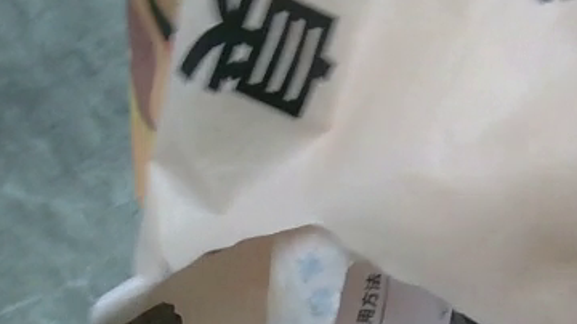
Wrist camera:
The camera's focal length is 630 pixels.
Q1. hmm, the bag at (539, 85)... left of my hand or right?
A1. right

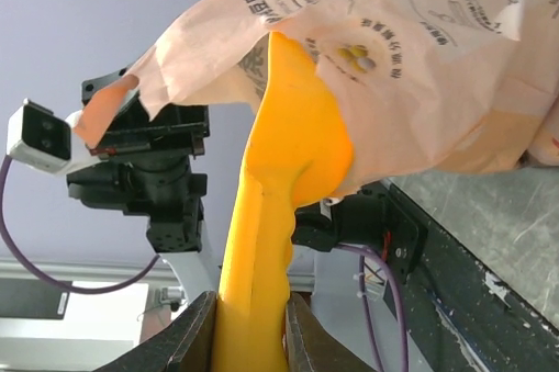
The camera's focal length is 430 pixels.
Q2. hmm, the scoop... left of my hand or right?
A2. right

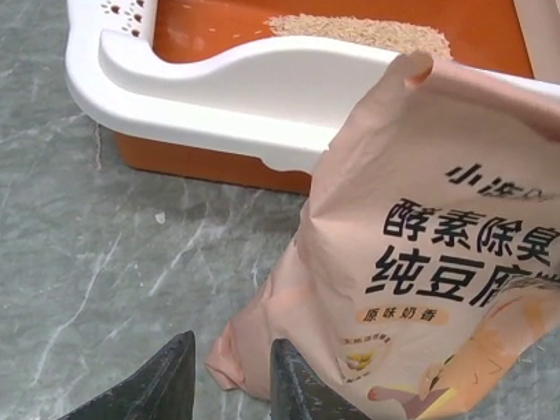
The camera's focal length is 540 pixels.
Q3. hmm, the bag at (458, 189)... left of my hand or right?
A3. right

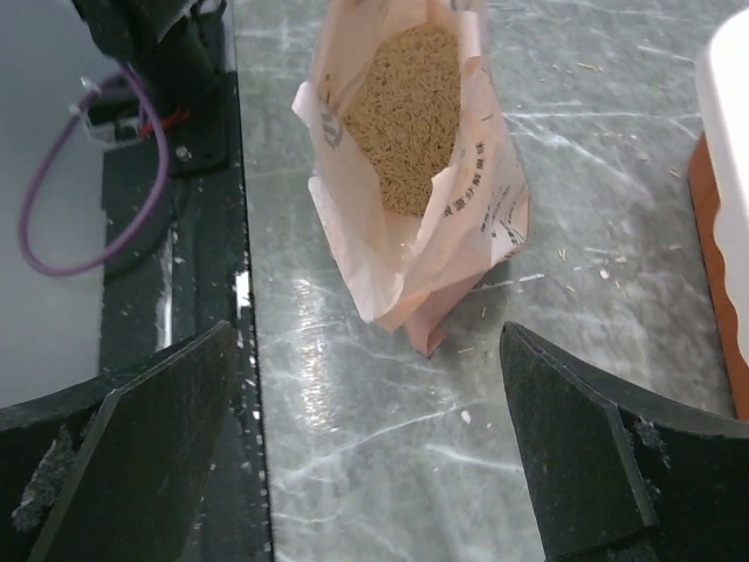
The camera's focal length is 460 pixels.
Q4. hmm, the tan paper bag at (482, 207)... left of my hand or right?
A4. right

